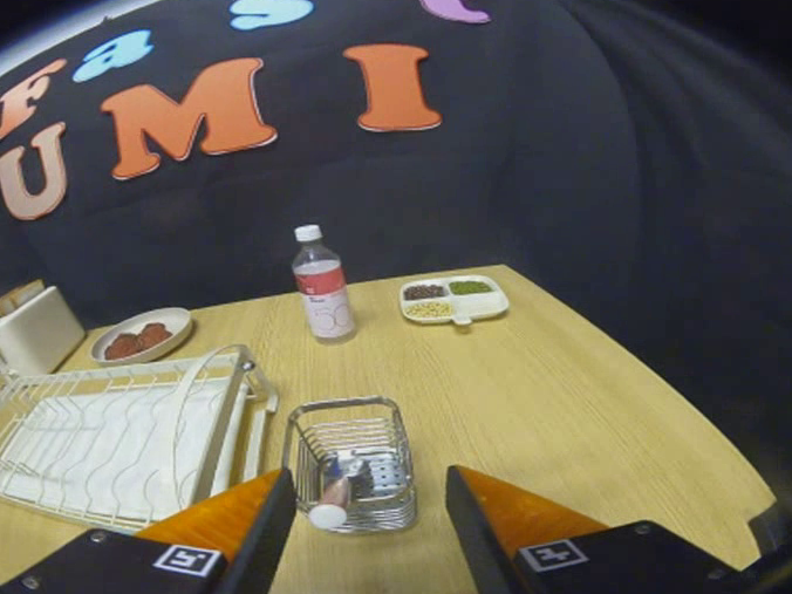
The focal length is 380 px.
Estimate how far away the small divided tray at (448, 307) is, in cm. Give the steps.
Actual span ~ 17.1 cm
Edges: (400, 300), (507, 300)
Span in the image = 507 - 400 = 107 px
Depth = focal length * actual span / span in the image = 380 * 17.1 / 107 = 60.7 cm
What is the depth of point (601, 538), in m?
0.071
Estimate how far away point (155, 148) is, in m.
0.584
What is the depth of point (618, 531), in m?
0.072
